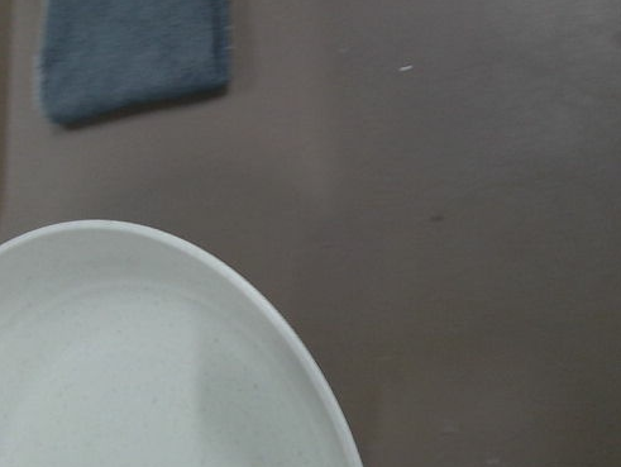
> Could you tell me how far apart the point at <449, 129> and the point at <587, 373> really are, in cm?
12.3
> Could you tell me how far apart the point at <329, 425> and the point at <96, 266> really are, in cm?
10.1
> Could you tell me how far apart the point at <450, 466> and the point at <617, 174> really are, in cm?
14.3
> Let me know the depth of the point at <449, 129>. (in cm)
27.5
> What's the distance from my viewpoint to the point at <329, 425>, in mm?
175
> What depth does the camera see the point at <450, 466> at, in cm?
24.9
